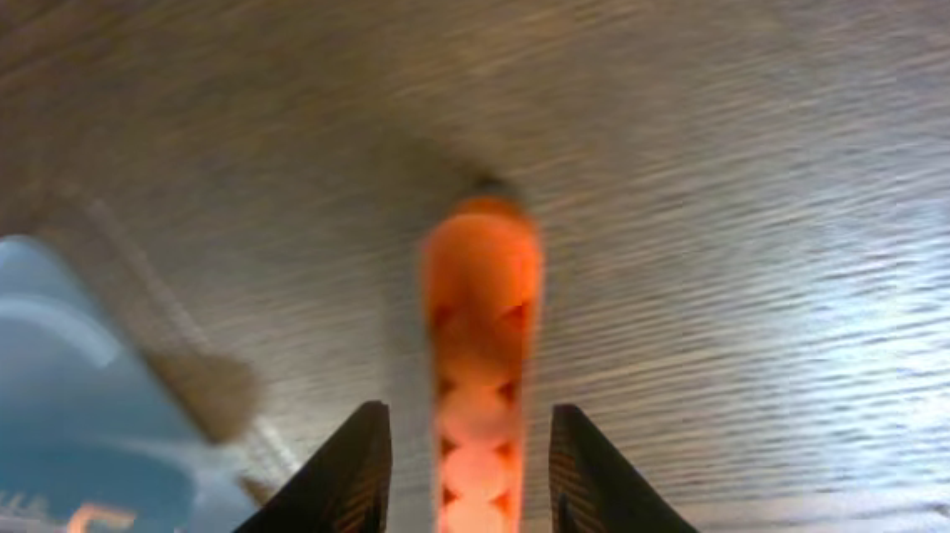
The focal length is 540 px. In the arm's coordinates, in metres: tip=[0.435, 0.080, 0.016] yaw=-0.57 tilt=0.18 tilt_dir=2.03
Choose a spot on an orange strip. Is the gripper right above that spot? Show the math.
Orange strip: at (484, 351)
Going straight down, the gripper lands at: (465, 418)
Error right in the image ≈ 0.002 m
Error up in the image ≈ 0.015 m
Image right, in the arm's axes = (cos(yaw), sin(yaw)) = (cos(-0.57), sin(-0.57)) = (0.842, -0.540)
Image up, in the arm's axes = (-sin(yaw), cos(yaw)) = (0.540, 0.842)
Move = error right × image right + error up × image up = 0.002 × (0.842, -0.540) + 0.015 × (0.540, 0.842) = (0.010, 0.012) m
Goal = tip + move = (0.435, 0.080) + (0.010, 0.012) = (0.445, 0.092) m
Length of the move = √(0.010² + 0.012²) = 0.016 m
Lined up (within 0.02 m)? 0.016 < 0.02, so yes
